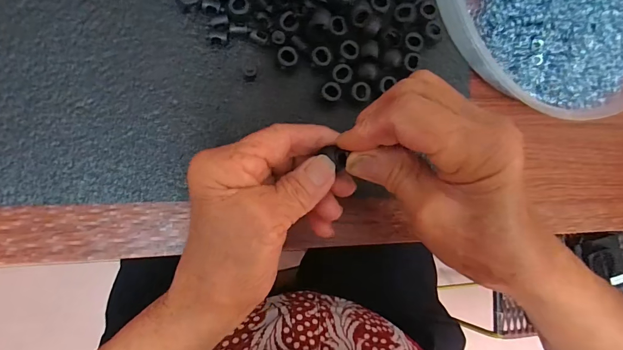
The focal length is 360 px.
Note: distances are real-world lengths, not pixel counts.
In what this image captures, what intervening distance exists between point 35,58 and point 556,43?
360 mm

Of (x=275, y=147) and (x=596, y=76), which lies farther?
(x=596, y=76)

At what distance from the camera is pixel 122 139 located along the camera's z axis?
0.23 m

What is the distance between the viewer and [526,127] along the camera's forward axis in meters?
0.30

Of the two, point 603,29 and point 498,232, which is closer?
point 498,232

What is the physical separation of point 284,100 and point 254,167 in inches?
3.85

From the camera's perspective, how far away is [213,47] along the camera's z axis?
249 millimetres

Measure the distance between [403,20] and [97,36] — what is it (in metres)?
0.21

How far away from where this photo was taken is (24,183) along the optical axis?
225 millimetres

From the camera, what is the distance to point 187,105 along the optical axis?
0.802 feet

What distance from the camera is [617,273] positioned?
20.23 inches

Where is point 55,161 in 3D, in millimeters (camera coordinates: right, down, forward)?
(-164, -9, 228)

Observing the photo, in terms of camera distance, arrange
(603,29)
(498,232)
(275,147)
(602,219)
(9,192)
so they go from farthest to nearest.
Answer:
(602,219), (603,29), (9,192), (275,147), (498,232)

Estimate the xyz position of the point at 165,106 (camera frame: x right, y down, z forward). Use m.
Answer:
(-0.099, -0.047, 0.241)

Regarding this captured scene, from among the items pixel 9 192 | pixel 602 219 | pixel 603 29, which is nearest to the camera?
pixel 9 192

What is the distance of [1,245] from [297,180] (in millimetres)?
203

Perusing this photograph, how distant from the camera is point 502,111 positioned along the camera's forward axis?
0.967ft

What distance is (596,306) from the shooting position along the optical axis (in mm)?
183

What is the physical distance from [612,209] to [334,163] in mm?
281

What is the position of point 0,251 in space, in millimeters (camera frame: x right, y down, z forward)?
(-204, 50, 233)

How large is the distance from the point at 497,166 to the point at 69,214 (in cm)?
25.8

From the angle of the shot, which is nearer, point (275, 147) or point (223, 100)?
point (275, 147)

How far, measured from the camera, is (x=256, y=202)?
17.0 cm
